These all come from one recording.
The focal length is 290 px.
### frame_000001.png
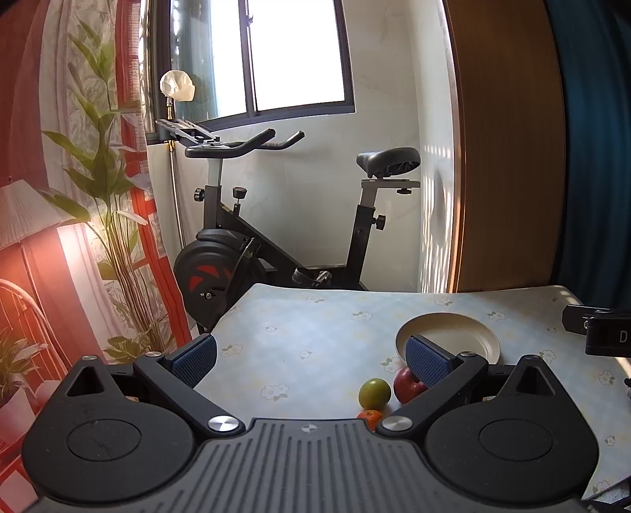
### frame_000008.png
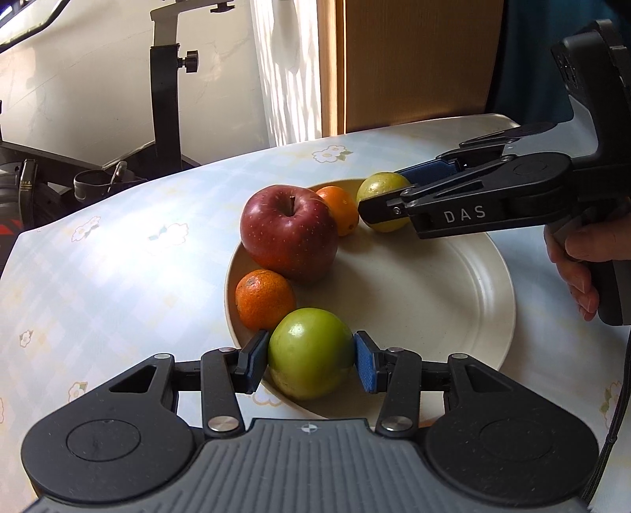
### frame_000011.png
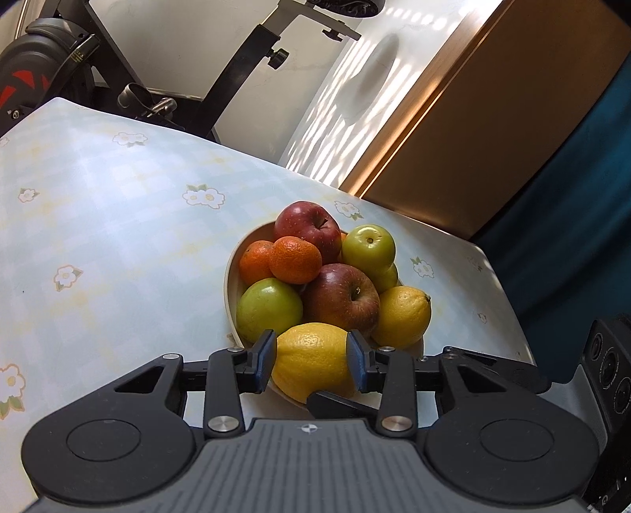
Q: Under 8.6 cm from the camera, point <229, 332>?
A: No.
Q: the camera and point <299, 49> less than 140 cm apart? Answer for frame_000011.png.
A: Yes.
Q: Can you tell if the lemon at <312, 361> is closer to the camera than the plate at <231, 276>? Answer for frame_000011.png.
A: Yes.
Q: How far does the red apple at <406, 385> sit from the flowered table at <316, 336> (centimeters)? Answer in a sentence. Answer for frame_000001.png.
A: The distance separating the flowered table at <316, 336> and the red apple at <406, 385> is roughly 24.5 cm.
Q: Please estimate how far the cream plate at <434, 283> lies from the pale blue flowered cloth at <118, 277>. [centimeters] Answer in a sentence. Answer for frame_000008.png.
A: As the crow flies, the cream plate at <434, 283> to the pale blue flowered cloth at <118, 277> is 26.5 cm.
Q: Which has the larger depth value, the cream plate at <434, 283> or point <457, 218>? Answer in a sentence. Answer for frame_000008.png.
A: Depth comparison of the cream plate at <434, 283> and point <457, 218>: the farther is the cream plate at <434, 283>.
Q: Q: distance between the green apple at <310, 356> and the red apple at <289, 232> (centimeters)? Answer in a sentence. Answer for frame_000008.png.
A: distance from the green apple at <310, 356> to the red apple at <289, 232> is roughly 7.2 cm
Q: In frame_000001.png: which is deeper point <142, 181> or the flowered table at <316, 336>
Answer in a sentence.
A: Of point <142, 181> and the flowered table at <316, 336>, the one with the larger depth is point <142, 181>.
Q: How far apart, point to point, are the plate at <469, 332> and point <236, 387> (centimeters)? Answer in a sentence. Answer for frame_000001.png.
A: Measured in 3D, the distance from the plate at <469, 332> to point <236, 387> is 44.2 cm.
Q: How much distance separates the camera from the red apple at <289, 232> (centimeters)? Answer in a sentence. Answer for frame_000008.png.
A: The red apple at <289, 232> has a depth from the camera of 16.5 cm.
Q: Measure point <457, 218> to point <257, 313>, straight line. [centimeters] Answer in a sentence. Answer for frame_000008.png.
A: Going straight from point <457, 218> to point <257, 313> covers 11.4 cm.
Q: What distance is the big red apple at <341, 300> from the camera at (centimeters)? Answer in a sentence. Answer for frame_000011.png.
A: Along the camera's viewing axis, the big red apple at <341, 300> is 20.5 cm out.
